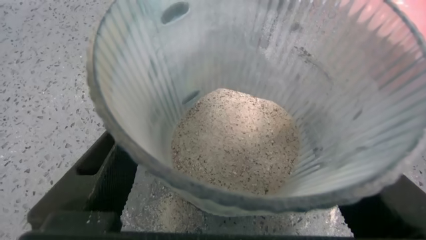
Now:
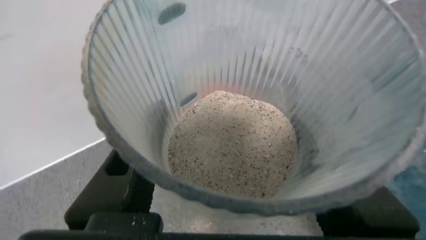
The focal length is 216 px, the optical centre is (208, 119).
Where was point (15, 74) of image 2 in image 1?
out of view
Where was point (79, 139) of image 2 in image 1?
out of view
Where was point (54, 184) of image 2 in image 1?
[59, 22]
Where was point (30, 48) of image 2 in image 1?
out of view
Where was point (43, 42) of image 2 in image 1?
out of view
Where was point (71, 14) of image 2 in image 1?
out of view
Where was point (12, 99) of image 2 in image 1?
out of view
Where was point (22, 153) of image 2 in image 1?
out of view
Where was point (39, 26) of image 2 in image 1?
out of view
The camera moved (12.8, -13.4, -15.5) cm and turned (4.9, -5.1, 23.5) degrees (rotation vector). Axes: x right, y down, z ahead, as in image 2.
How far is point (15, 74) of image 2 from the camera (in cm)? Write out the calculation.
In image 1: out of view, so can't triangulate
Depth ≈ 26.9 cm
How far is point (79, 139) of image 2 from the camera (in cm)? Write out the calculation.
In image 1: out of view, so can't triangulate
Depth ≈ 38.9 cm
